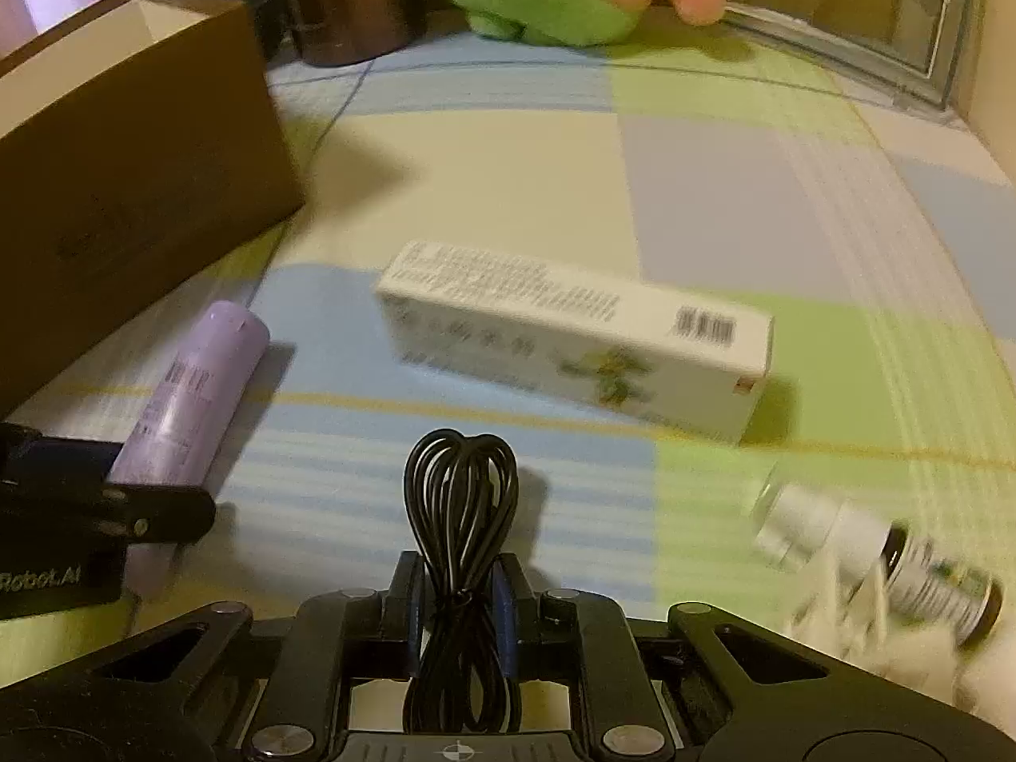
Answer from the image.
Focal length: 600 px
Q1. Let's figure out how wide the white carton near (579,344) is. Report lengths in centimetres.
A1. 4.3

